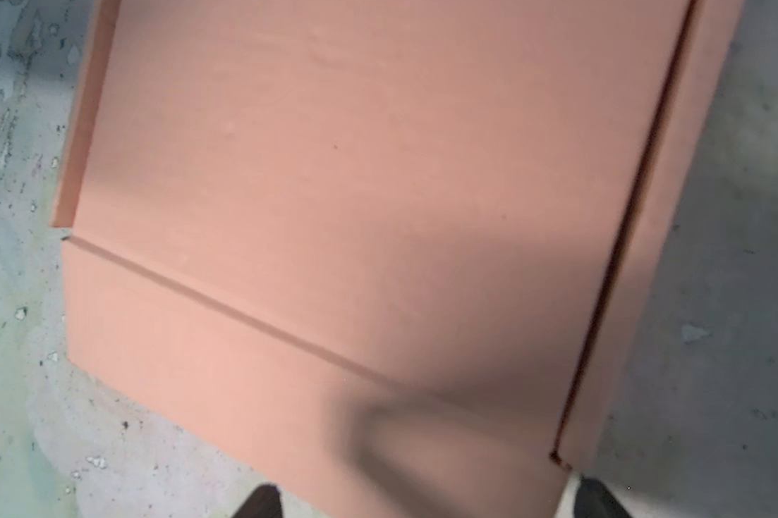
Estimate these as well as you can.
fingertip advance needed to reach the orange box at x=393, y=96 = 4.4 centimeters
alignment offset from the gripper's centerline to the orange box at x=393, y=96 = 0.5 centimeters to the left / 6.6 centimeters up
